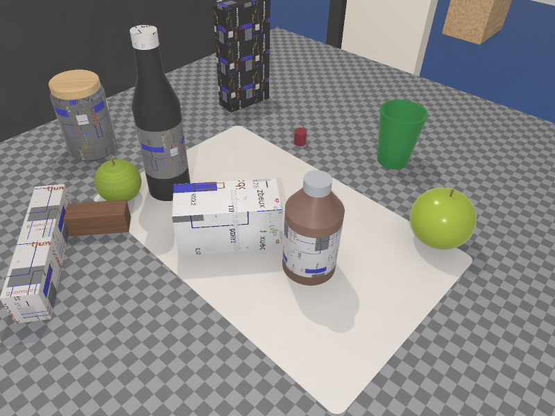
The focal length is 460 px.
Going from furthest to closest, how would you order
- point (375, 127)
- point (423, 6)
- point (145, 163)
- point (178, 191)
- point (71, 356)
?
point (423, 6), point (375, 127), point (145, 163), point (178, 191), point (71, 356)

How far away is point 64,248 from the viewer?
57.5cm

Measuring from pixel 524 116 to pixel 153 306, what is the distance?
742 millimetres

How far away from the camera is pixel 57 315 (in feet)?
1.670

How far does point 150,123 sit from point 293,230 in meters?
0.227

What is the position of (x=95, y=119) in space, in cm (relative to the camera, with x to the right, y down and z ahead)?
(-26.7, -13.0, 67.6)

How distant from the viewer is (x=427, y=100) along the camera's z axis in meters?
0.893

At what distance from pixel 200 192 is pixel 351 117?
38.7 cm

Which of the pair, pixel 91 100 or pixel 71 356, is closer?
pixel 71 356

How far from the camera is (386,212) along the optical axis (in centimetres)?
64.7

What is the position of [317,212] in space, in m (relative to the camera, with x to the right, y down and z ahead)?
(0.042, 0.005, 0.483)

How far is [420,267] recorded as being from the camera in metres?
0.573

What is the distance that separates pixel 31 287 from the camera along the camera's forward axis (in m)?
0.479

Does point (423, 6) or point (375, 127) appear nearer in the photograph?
point (375, 127)

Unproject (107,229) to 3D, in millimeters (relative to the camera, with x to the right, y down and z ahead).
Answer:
(-220, 27, 596)

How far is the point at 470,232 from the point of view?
56.0 centimetres

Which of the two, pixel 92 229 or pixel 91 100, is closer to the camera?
pixel 92 229

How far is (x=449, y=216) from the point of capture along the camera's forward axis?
1.796 feet

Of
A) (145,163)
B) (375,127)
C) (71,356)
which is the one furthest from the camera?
(375,127)

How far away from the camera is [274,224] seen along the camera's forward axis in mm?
559

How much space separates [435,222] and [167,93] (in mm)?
359

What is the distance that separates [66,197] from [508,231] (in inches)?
23.42

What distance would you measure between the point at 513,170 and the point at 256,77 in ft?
1.506
